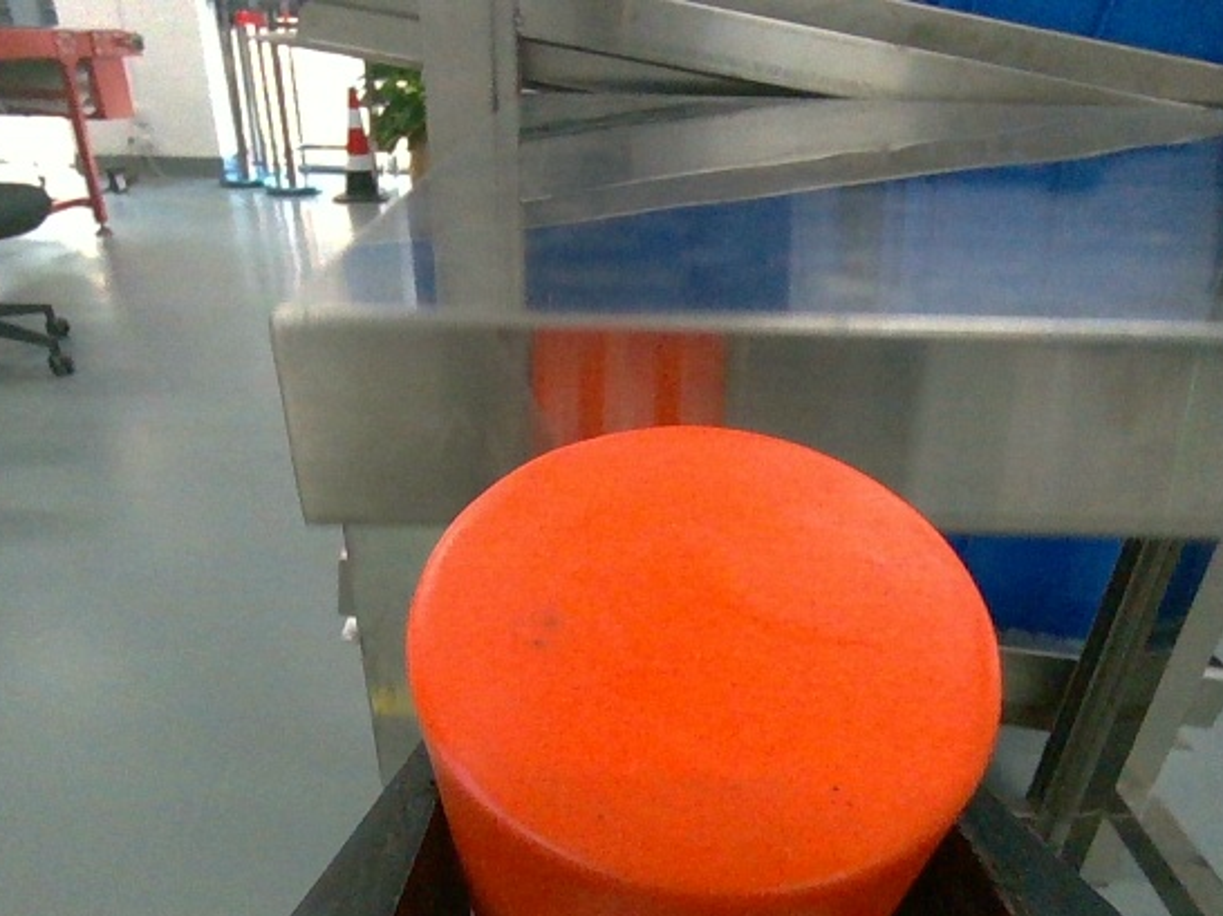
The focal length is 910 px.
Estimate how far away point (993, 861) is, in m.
0.069
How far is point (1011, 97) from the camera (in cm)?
66.1
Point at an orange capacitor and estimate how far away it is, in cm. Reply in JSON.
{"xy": [702, 742], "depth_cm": 6.6}
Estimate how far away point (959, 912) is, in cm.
7.1
